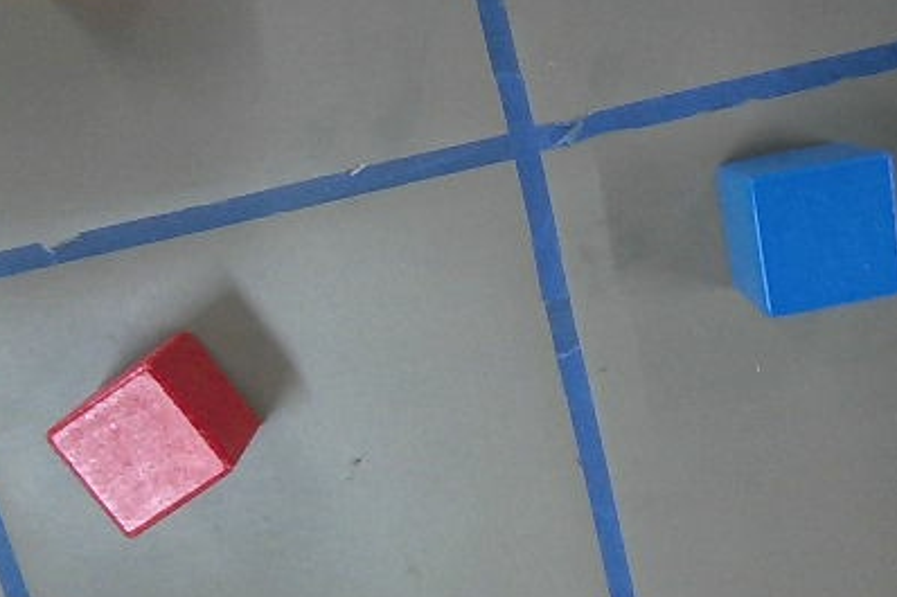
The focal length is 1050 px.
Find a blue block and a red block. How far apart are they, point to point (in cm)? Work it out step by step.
Blue block: at (812, 215), depth: about 35.2 cm
Red block: at (167, 429), depth: about 37.1 cm
Gap across the image: about 23.4 cm
Depth gap = 37.1 - 35.2 = 1.9 cm
Total distance = sqrt(gap across the image^2 + depth gap^2) = sqrt(23.4^2 + 1.9^2) = 23.5 cm
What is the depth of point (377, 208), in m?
0.403
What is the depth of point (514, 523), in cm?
43.1
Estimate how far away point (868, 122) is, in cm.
39.5
